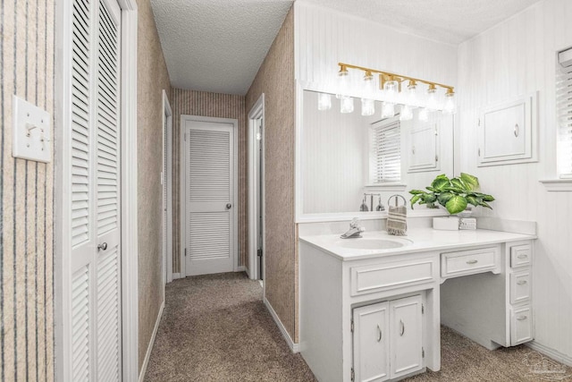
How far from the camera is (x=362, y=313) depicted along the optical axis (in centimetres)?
148

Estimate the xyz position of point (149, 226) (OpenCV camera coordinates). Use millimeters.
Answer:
(-962, 252, 1945)

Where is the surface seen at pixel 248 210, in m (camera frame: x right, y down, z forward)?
(-0.51, 0.26, 3.71)

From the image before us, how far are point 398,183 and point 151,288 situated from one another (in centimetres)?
209

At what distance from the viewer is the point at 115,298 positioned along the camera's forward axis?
1.38m

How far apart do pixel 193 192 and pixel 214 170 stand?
41 cm

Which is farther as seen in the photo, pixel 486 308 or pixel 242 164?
pixel 242 164

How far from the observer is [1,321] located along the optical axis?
48 cm

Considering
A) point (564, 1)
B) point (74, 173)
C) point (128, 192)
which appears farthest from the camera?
point (564, 1)

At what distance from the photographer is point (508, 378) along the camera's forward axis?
1646mm

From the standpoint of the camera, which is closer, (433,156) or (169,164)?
(433,156)

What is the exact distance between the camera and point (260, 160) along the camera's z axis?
354 centimetres

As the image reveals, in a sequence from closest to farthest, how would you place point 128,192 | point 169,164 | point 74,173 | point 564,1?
point 74,173
point 128,192
point 564,1
point 169,164

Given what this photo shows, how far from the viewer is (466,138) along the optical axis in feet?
8.08

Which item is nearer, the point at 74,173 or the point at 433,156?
the point at 74,173

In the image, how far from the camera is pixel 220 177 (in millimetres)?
3732

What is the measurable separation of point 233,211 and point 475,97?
295 centimetres

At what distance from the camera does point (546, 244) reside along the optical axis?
1.89m

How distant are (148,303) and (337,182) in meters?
1.59

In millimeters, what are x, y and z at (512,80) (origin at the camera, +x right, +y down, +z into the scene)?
(1735, -849, 2111)

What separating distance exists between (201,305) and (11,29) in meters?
2.65

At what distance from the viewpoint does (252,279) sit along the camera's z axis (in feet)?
11.4

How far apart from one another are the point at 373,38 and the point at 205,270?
324cm
